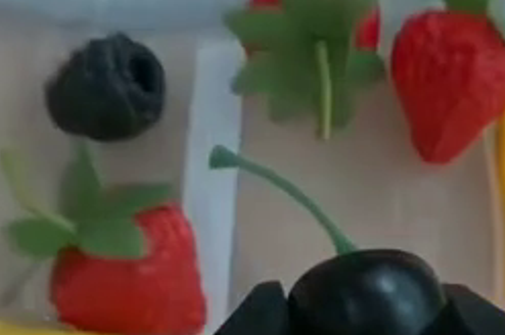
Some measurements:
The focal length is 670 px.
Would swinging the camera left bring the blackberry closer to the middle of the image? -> yes
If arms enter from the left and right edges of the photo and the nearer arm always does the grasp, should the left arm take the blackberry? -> yes
